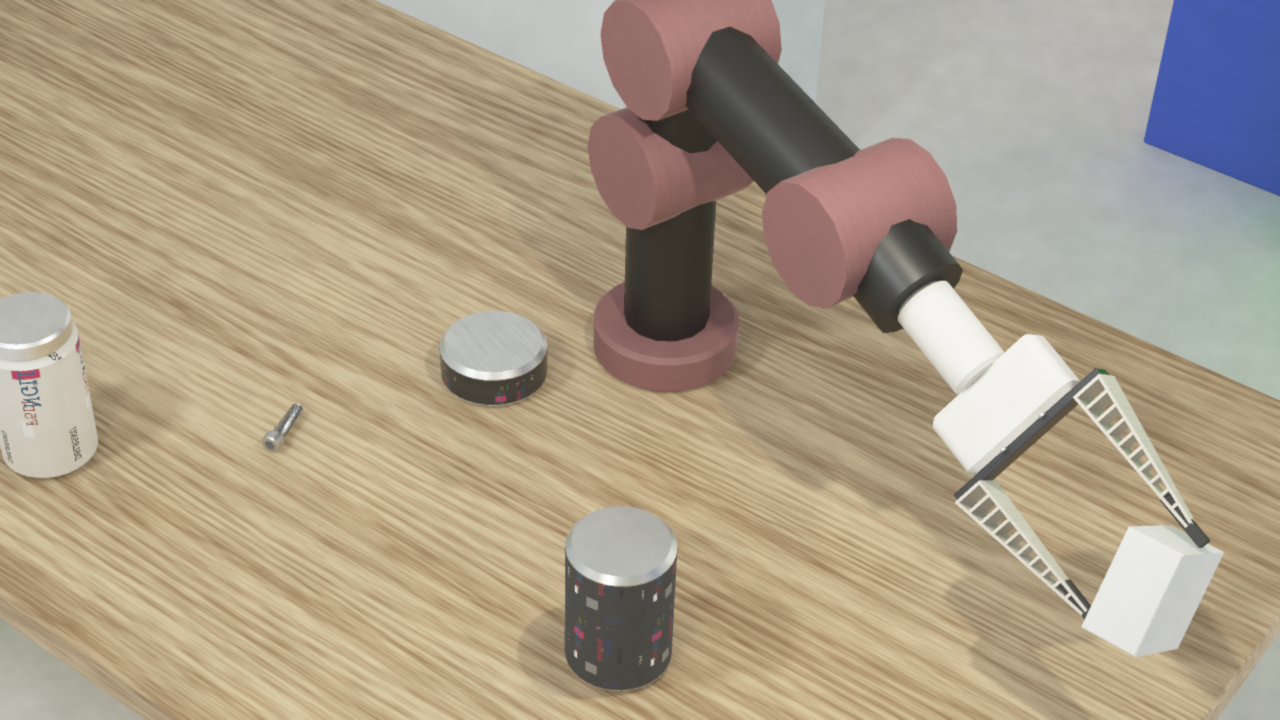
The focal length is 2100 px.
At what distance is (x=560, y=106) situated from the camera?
198.7 cm

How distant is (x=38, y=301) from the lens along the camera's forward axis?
1.532 metres

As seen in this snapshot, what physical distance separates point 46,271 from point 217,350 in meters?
0.187

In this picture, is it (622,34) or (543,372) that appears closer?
(622,34)

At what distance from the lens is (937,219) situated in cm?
139.7

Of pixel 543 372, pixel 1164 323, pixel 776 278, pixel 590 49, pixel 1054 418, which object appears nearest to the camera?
pixel 1054 418

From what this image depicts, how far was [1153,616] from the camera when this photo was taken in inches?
49.42

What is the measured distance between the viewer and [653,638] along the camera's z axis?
4.604ft

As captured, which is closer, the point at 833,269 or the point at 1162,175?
the point at 833,269

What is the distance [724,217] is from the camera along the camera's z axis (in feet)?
6.091

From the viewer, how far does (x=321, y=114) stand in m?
1.966

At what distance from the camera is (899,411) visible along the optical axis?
1662mm

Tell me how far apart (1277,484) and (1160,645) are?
0.363m

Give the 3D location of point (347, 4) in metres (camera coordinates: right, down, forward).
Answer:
(-0.295, -0.358, 2.121)

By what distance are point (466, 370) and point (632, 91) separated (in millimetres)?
268

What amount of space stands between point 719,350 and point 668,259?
9.5cm

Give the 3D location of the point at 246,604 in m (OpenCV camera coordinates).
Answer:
(-0.277, 0.172, 1.483)
